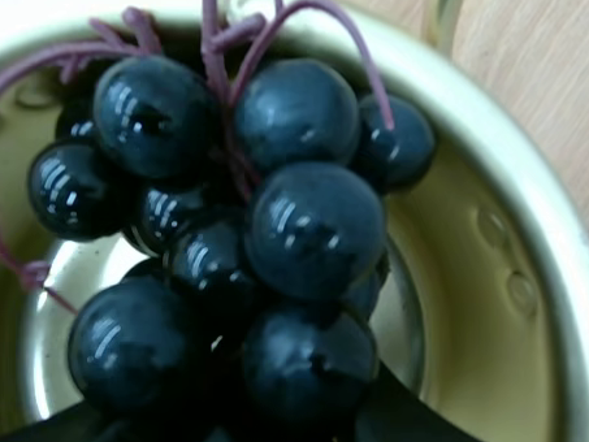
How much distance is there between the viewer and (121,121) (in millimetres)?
78

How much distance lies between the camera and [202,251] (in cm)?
8.0

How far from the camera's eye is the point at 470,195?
103mm

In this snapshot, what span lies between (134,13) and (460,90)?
0.06 meters

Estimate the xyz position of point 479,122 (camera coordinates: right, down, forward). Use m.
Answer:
(0.034, -0.018, 0.090)

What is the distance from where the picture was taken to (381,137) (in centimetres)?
8.5

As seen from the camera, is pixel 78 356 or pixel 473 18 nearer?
pixel 78 356

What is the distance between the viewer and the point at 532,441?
0.10m

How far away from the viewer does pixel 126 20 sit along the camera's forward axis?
9.3cm

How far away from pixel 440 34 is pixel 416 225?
0.06 m

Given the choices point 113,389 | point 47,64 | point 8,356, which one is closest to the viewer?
point 113,389

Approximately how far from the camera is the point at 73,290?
0.16 metres

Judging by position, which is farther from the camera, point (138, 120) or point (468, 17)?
point (468, 17)

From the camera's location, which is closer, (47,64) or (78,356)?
(78,356)

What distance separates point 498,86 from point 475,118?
0.09 m

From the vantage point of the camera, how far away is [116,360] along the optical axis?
0.07 m

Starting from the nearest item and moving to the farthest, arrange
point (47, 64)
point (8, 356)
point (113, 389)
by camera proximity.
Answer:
1. point (113, 389)
2. point (47, 64)
3. point (8, 356)

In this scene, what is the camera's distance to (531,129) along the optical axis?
0.534 ft

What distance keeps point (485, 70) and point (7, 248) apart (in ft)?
0.50

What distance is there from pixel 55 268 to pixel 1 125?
58mm

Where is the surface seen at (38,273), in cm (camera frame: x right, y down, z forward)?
(-7.4, 1.5, 15.2)

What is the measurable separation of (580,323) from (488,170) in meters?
0.03

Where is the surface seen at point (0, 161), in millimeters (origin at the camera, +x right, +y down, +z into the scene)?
(-66, -13, 118)
